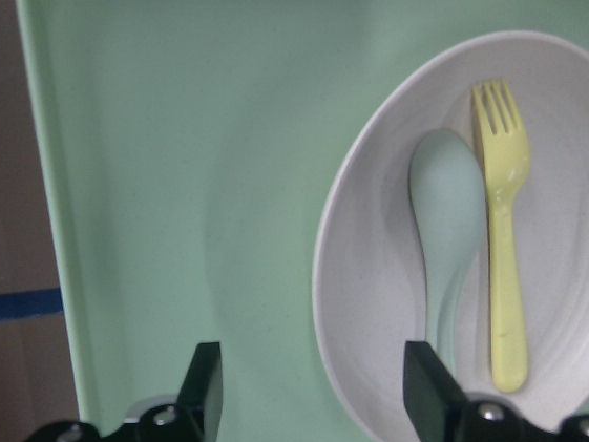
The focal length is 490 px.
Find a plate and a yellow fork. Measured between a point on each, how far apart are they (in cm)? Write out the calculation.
Plate: at (369, 288), depth ~ 22.3 cm
Yellow fork: at (502, 144), depth ~ 21.6 cm
Offset across the image ~ 8.6 cm
Depth offset = 22.3 - 21.6 = 0.7 cm
Distance = sqrt(offset across the image**2 + depth offset**2) = sqrt(8.6**2 + 0.7**2) = 8.6 cm
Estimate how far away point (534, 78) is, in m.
0.223
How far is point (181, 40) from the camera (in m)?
0.181
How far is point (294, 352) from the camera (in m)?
0.221
